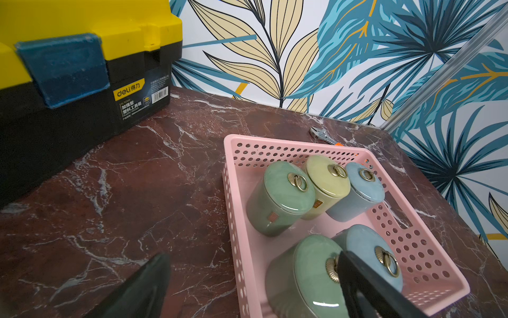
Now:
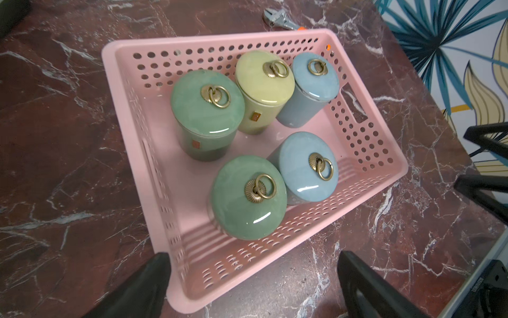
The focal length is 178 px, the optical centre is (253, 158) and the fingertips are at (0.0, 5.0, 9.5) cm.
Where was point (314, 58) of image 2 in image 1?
[364, 168]
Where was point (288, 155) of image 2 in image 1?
[355, 243]
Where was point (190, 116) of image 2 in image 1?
[277, 192]
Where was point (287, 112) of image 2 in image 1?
[339, 206]
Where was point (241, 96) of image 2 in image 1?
[312, 185]
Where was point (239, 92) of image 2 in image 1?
[311, 182]
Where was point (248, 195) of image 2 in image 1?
[329, 273]
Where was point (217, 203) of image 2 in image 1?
[300, 275]
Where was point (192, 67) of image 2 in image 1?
[268, 157]
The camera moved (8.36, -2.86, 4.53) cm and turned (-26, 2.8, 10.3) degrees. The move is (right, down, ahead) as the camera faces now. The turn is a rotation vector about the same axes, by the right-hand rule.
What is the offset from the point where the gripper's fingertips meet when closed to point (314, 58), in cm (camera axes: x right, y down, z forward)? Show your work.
Match in image 1: (364, 168)
Lens distortion: small
Corrected for the turn = (364, 168) rotated by (26, -2.8, -10.3) degrees = (356, 63)
Disparity in x = 356 − 314 = 42 px
Pixels from centre = 356 − 253 = 103 px
Depth = (focal length × move right − pixels from centre × move ahead) / disparity = (178 × 8.36 − 103 × 4.53) / 42 = (1488.08 − 466.59) / 42 = 1021.49 / 42 = 24.3 cm
Right of the camera ≈ 8.4 cm
Down from the camera ≈ -12.7 cm
From the fingertips = (right, down, depth) − fingertips = (8.4, -12.7, 24.3) − (0.0, 5.0, 9.5) = (8.4, -17.7, 14.8) cm
Is that point where the fingertips would close? no
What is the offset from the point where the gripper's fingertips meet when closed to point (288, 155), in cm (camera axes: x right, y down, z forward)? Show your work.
Match in image 1: (355, 243)
Lens distortion: small
Corrected for the turn = (355, 243) rotated by (26, -2.8, -10.3) degrees = (342, 140)
Disparity in x = 342 − 288 = 54 px
Pixels from centre = 342 − 253 = 89 px
Depth = (focal length × move right − pixels from centre × move ahead) / disparity = (178 × 8.36 − 89 × 4.53) / 54 = (1488.08 − 403.17) / 54 = 1084.91 / 54 = 20.1 cm
Right of the camera = (x − centre x) × depth / focal length = (288 − 253) × 20.1 / 178 = 4.0 cm
Down from the camera = (y − centre y) × depth / focal length = (155 − 158) × 20.1 / 178 = -0.3 cm
From the fingertips = (right, down, depth) − fingertips = (4.0, -0.3, 20.1) − (0.0, 5.0, 9.5) = (4.0, -5.3, 10.6) cm
Is that point where the fingertips would close? no
